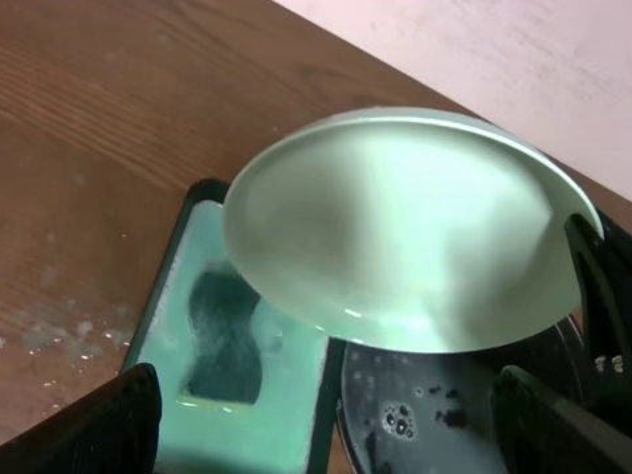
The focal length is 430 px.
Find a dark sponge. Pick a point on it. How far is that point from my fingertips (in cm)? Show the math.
Where the fingertips would meet: at (324, 388), depth ≈ 9.5 cm
Dark sponge: at (225, 334), depth ≈ 41.2 cm
Forward = object depth − fingertip depth = 41.2 − 9.5 = 31.7 cm
Right of the fingertips ≈ -9.7 cm
Down from the fingertips ≈ 6.0 cm
Distance = √(forward² + right² + down²) = √(31.7² + (-9.7)² + 6.0²) = 33.7 cm
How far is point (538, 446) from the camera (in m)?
0.078
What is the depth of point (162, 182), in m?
0.451
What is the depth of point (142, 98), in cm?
48.0
